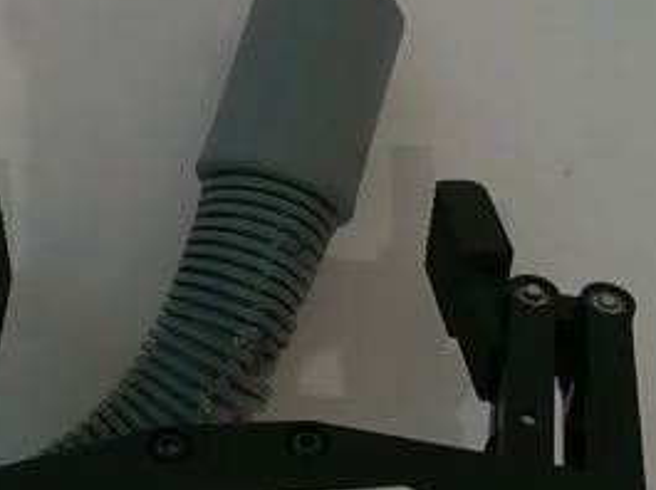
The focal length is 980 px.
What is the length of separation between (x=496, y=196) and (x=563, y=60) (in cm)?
2.9

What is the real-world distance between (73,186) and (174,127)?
0.021 m

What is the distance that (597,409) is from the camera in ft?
0.474

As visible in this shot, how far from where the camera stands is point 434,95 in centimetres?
17.8

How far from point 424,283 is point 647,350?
3.8 cm

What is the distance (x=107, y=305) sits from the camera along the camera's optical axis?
0.165 m

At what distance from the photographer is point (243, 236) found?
143 mm

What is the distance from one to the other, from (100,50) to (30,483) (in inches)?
3.40

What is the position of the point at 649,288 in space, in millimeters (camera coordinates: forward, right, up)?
(178, 54, -7)

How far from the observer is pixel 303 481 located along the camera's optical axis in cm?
11.5

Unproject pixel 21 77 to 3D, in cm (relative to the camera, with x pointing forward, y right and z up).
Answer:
(16.8, -5.5, 3.0)

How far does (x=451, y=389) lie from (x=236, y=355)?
0.129ft

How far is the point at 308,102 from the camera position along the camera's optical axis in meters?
0.147

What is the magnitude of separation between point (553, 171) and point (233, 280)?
0.064m

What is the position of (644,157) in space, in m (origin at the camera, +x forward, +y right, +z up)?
(0.181, 0.055, 0.016)

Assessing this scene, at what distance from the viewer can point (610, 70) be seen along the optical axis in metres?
0.183

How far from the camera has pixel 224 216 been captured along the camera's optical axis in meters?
0.144

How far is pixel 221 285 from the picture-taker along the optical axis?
14.9 centimetres
